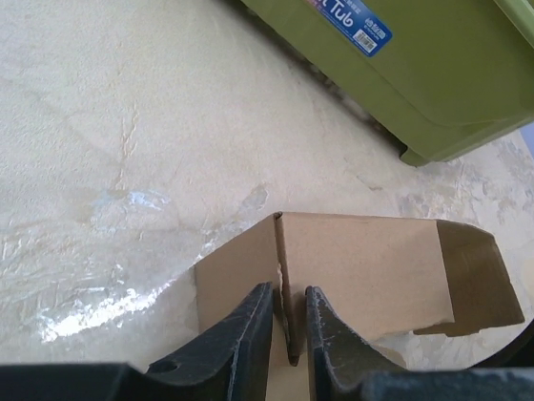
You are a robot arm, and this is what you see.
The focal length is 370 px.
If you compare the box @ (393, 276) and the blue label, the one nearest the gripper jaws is the box.
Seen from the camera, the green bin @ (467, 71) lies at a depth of 0.28 metres.
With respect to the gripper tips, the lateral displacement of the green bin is 0.13 metres right.
